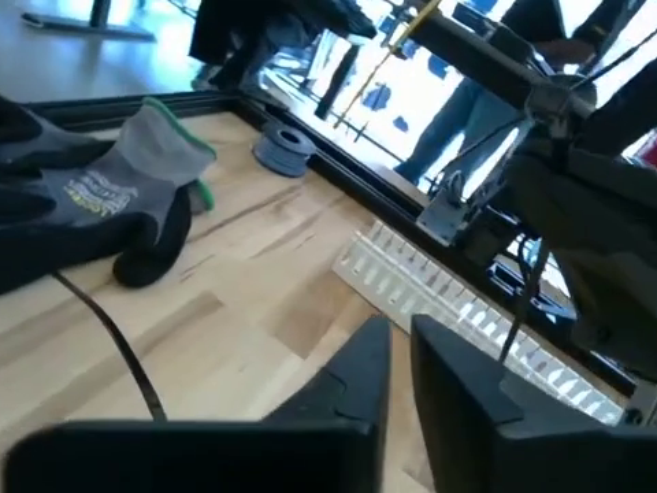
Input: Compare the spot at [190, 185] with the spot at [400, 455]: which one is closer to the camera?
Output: That would be the spot at [400, 455].
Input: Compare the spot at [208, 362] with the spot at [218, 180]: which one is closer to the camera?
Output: That would be the spot at [208, 362].
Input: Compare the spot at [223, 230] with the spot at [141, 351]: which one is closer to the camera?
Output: That would be the spot at [141, 351].
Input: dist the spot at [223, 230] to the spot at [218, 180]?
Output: My estimate is 3 in.
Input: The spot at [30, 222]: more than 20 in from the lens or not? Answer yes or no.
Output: no
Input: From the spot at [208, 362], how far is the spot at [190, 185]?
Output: Close to 6 in.
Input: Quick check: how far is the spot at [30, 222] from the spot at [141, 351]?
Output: I get 4 in.
